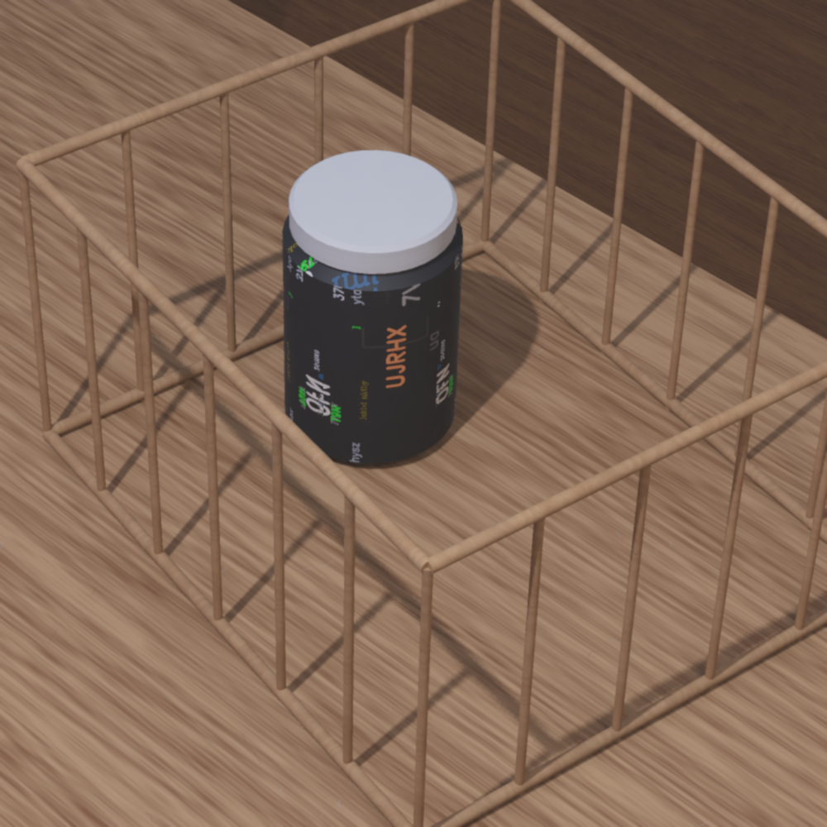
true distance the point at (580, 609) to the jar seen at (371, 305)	15.7 cm.
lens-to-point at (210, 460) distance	102.8 cm.
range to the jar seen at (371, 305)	110.3 cm.
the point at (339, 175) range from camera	112.5 cm.
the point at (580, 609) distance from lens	110.7 cm.
